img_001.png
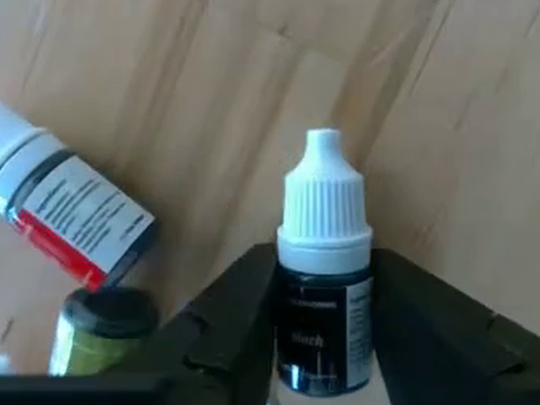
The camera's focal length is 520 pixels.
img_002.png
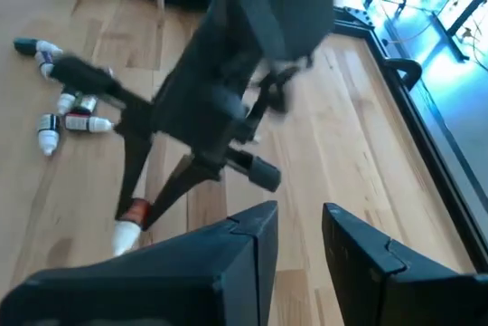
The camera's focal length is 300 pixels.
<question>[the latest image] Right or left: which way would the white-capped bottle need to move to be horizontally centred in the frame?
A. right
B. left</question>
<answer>A.</answer>
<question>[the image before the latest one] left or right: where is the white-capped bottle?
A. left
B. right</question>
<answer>A.</answer>
